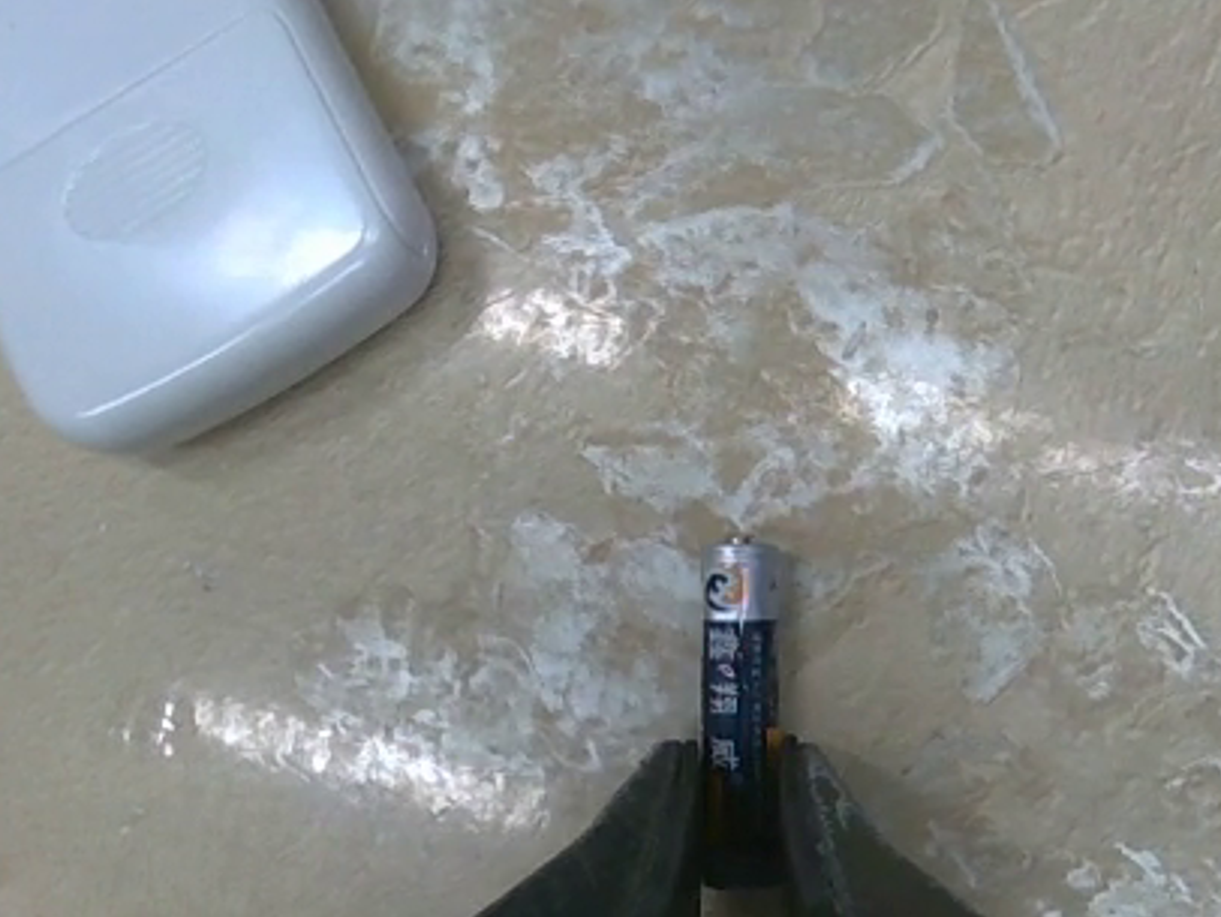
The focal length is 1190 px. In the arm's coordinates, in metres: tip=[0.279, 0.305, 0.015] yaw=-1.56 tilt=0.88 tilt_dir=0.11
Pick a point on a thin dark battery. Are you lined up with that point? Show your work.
Thin dark battery: at (741, 638)
Where the gripper would land if it went straight down: (737, 770)
Gap right in the image: about 0.000 m
Gap up in the image: about 0.017 m
Image right, in the arm's axes = (cos(yaw), sin(yaw)) = (cos(-1.56), sin(-1.56)) = (0.011, -1.000)
Image up, in the arm's axes = (-sin(yaw), cos(yaw)) = (1.000, 0.011)
Move = gap right * image right + gap up * image up = 0.000 * (0.011, -1.000) + 0.017 * (1.000, 0.011) = (0.017, 0.000) m
Goal = tip + move = (0.279, 0.305) + (0.017, 0.000) = (0.296, 0.305) m
Length of the move = sqrt(0.017^2 + 0.000^2) = 0.017 m
Lined up (within 0.02 m)? 0.017 < 0.02, so yes
